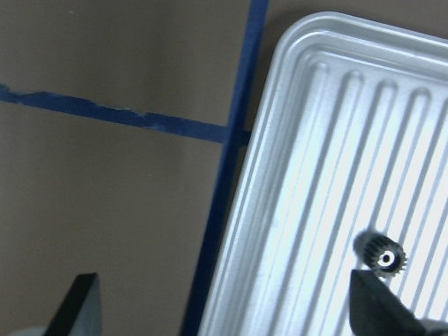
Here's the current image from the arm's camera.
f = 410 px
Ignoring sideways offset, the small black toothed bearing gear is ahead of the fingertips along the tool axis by 3 inches.
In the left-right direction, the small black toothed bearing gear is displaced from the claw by 4 inches right.
